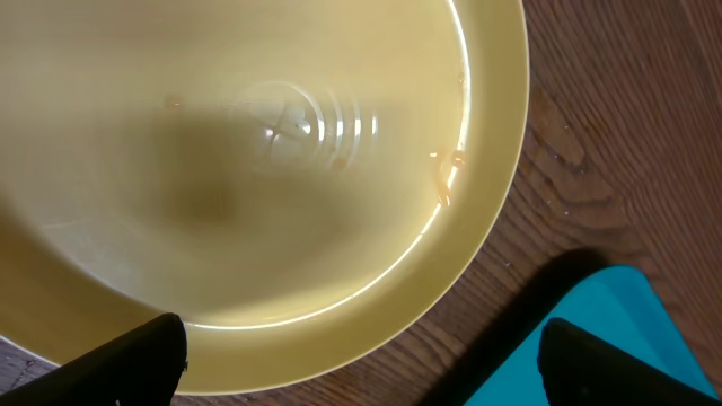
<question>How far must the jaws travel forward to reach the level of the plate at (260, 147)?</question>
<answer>Approx. 59 mm.</answer>
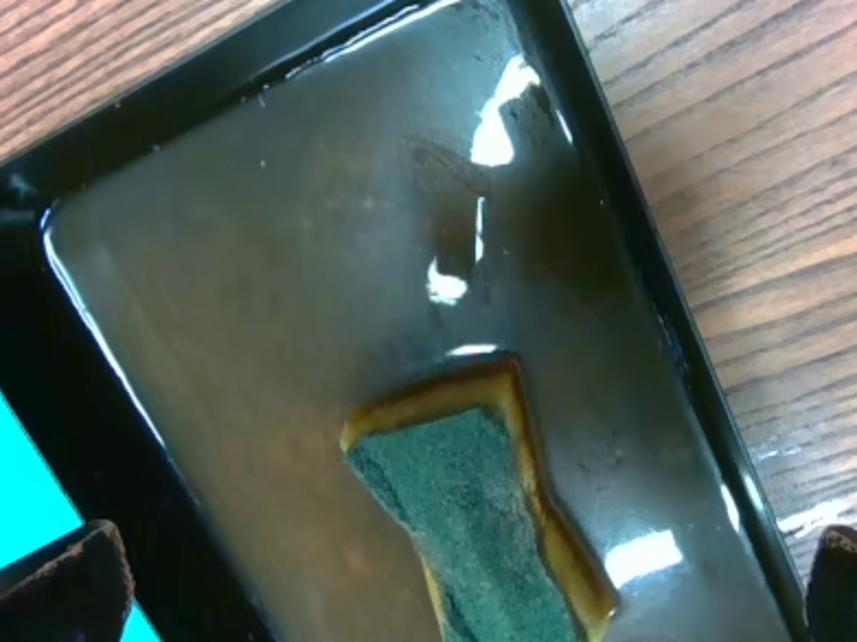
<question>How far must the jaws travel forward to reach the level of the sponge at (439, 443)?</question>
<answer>Approx. 94 mm.</answer>
